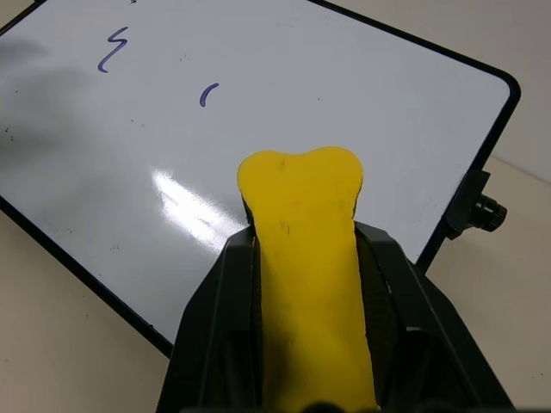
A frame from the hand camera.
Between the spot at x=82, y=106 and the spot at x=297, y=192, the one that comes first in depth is the spot at x=297, y=192.
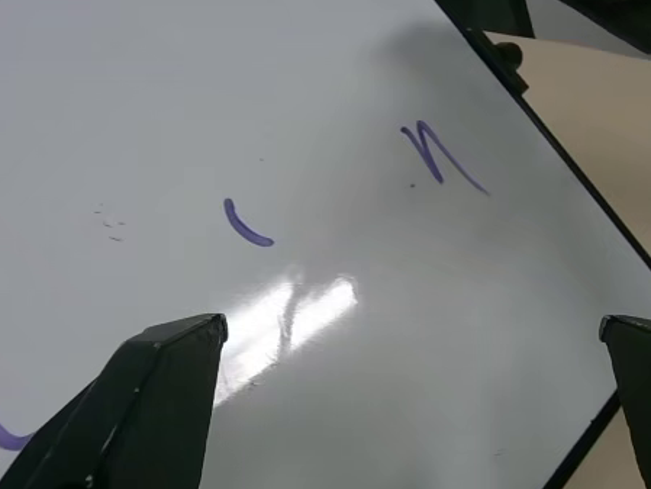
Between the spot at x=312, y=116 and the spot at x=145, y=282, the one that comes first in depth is the spot at x=145, y=282.
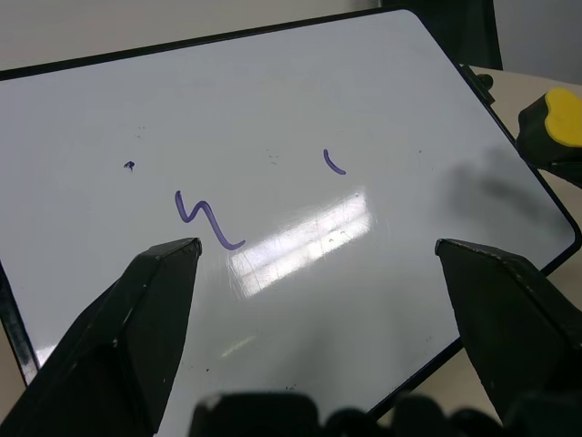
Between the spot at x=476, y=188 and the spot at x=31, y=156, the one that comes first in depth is the spot at x=31, y=156.
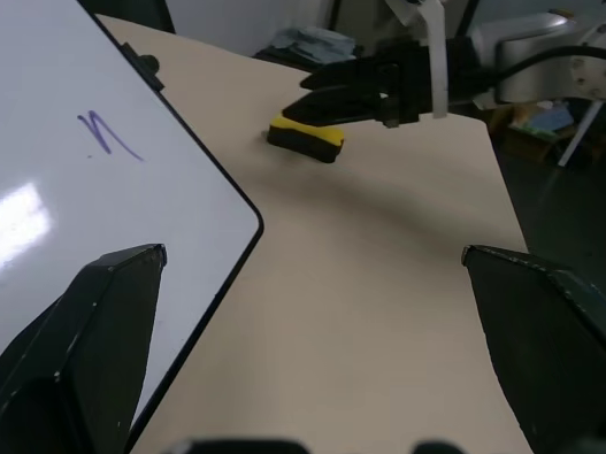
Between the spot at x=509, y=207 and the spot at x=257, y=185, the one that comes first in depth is the spot at x=257, y=185.
